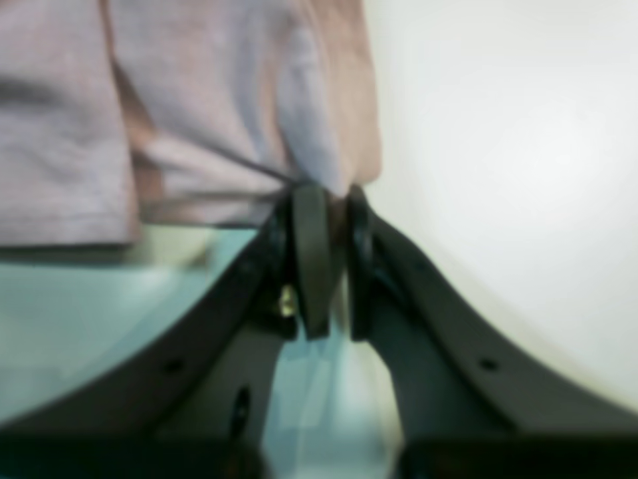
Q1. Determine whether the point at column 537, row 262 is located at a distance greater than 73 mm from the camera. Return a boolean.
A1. true

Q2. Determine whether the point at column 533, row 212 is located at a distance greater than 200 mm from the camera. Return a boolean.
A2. false

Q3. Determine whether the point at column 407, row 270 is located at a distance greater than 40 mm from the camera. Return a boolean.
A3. true

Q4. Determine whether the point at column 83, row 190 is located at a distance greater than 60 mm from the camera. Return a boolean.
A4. true

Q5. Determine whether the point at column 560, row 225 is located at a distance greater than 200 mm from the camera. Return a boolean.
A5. false

